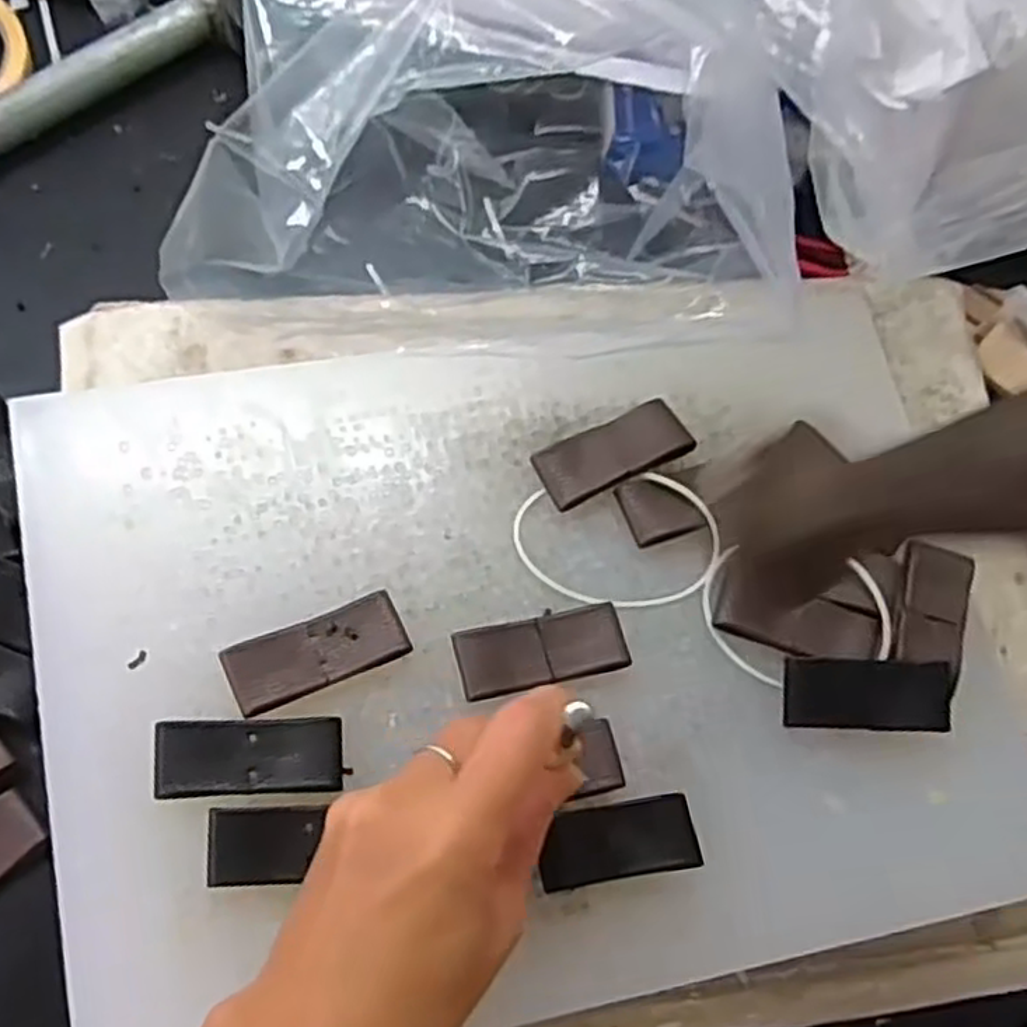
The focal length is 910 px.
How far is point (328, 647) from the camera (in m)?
0.321
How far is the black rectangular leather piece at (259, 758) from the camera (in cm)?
31.1
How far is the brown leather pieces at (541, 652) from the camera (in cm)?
33.6
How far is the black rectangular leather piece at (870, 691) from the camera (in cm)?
34.2
